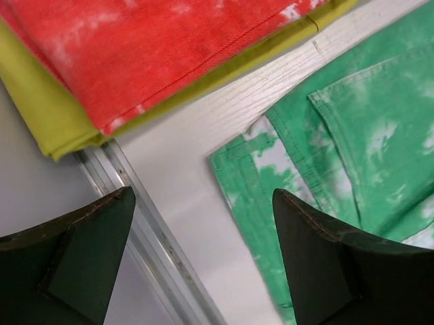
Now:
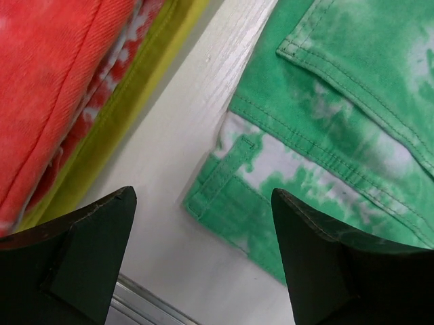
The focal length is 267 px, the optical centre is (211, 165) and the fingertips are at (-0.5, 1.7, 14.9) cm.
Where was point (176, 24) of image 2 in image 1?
[263, 51]
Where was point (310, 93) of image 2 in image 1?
[314, 128]
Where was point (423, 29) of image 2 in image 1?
[387, 124]
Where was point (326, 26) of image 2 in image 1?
[341, 95]
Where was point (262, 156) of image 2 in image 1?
[270, 151]
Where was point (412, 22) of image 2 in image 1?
[383, 117]
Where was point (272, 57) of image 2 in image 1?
[303, 97]
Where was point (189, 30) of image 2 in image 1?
[267, 58]
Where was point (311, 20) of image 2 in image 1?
[334, 88]
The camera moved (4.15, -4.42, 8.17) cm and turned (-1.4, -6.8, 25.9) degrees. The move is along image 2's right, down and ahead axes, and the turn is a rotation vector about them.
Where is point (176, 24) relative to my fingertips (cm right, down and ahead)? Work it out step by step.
Match in image 1: (263, 51)
Lens distortion: small
Corrected for the turn = (263, 51) rotated by (1.4, 6.8, -25.9) degrees = (237, 22)
Parallax in x = 237 − 176 = 61 px
Pixels from centre = 237 − 211 = 26 px
Depth = (focal length × move right − pixels from centre × move ahead) / parallax = (267 × 4.15 − 26 × 8.17) / 61 = (1108.05 − 212.42) / 61 = 895.63 / 61 = 14.7 cm
Right of the camera ≈ -2.0 cm
Down from the camera ≈ -7.9 cm
Offset = (right, down, depth) − fingertips = (-2.0, -7.9, 14.7) − (-0.5, 1.7, 14.9) = (-1.5, -9.6, -0.2) cm
Between the fingers? no
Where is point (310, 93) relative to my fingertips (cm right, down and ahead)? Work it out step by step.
Match in image 1: (314, 128)
Lens distortion: small
Corrected for the turn = (314, 128) rotated by (1.4, 6.8, -25.9) degrees = (322, 69)
Parallax in y = 69 − 93 = -24 px
Pixels from centre = 69 − 165 = -96 px
Depth = (focal length × move down − pixels from centre × move ahead) / parallax = (267 × (-4.42) − (-96) × 8.17) / (-24) = (-1180.14 − (-784.32)) / (-24) = -395.82 / (-24) = 16.5 cm
Right of the camera = (x − centre x) × depth / focal length = (310 − 211) × 16.5 / 267 = 6.1 cm
Down from the camera = (y − centre y) × depth / focal length = (93 − 165) × 16.5 / 267 = -4.4 cm
Offset = (right, down, depth) − fingertips = (6.1, -4.4, 16.5) − (-0.5, 1.7, 14.9) = (6.6, -6.1, 1.6) cm
Between the fingers? no
